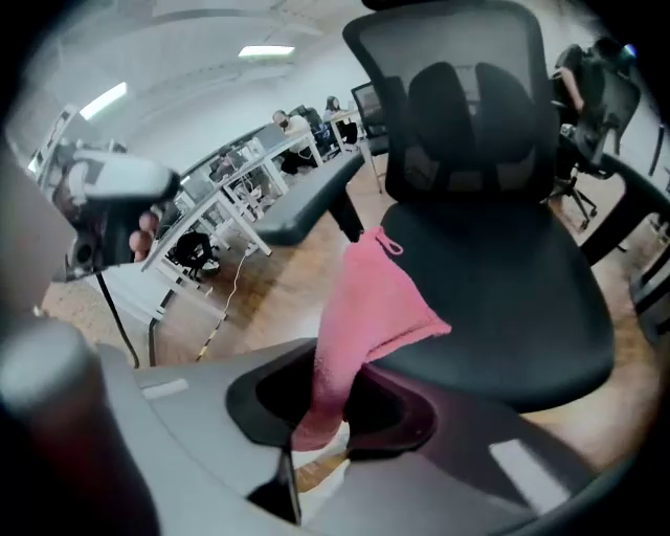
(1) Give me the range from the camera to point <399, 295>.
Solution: 96 millimetres.
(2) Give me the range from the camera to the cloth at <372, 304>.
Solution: 90 millimetres.
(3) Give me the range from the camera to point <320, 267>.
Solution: 1105 millimetres.
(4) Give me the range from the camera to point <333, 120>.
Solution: 2010 millimetres.
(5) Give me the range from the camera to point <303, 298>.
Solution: 992 millimetres.
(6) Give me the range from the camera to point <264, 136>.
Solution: 1284 millimetres.
